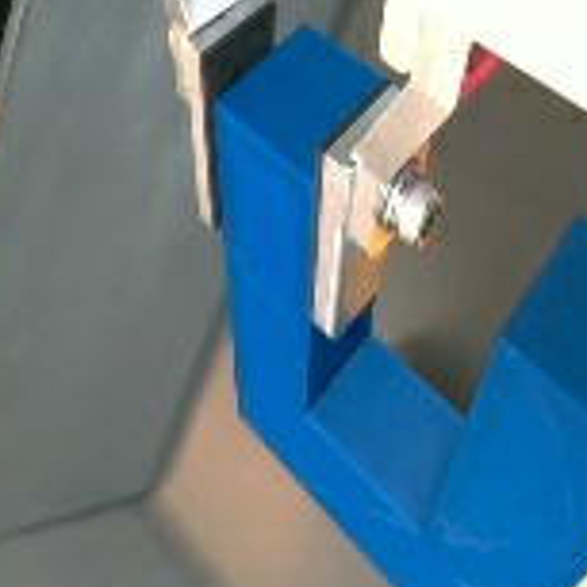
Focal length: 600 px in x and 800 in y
<question>Is it the case that the spot at (243,500) lies farther from the camera than the spot at (274,232)?</question>
<answer>yep</answer>
<question>How far is the spot at (412,408) from me, looking through this camera?</question>
<answer>about 0.171 meters</answer>
<question>Is the spot at (351,385) set back farther from the camera than the spot at (59,270)?</question>
<answer>nope</answer>
<question>For the spot at (216,17) and the spot at (21,489), whose distance to the camera is larger?</question>
<answer>the spot at (21,489)</answer>
<question>What distance is there between the spot at (351,385) and the spot at (59,270)?</question>
<answer>about 0.370 meters</answer>
<question>Distance of the spot at (243,500) relative to the spot at (216,17)?</question>
<answer>about 0.402 meters</answer>
<question>Estimate, in the real 3D scene, the distance from the spot at (21,489) to the spot at (274,232).</question>
<answer>about 0.472 meters</answer>
